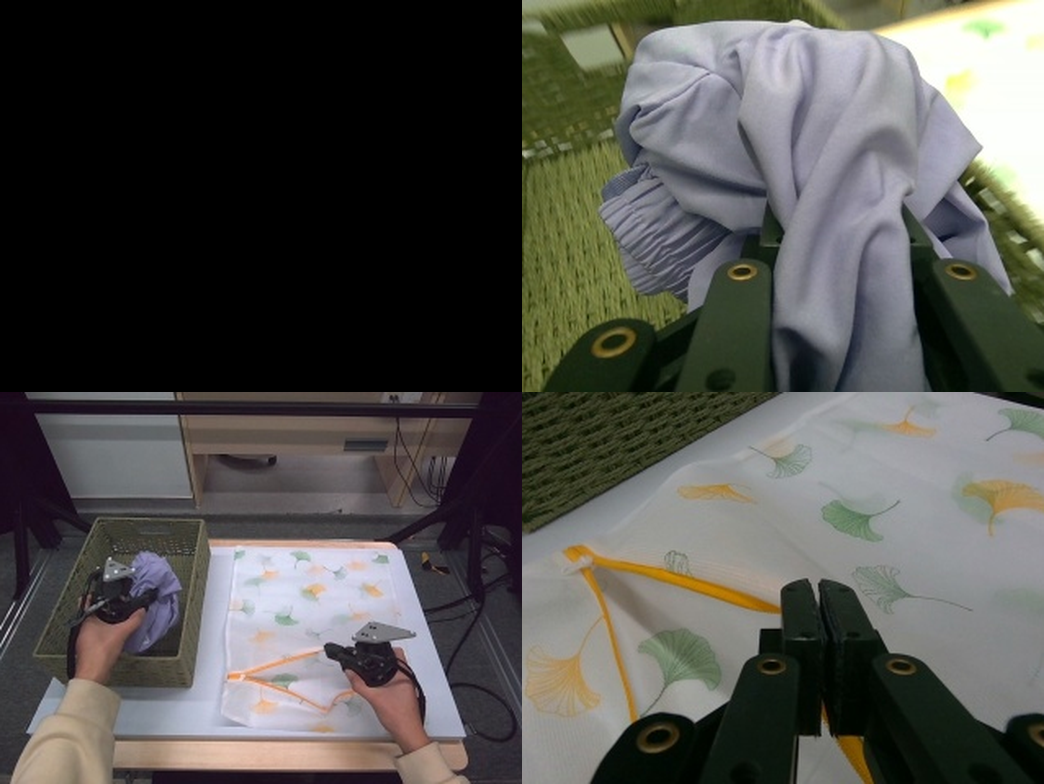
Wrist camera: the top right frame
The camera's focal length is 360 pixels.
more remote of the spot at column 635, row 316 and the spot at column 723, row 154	The spot at column 635, row 316.
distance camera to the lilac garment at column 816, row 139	8.9 centimetres.
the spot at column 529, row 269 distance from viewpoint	25.3 centimetres.
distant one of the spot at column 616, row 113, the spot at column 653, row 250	The spot at column 616, row 113.
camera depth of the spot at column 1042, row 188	26.1 centimetres.
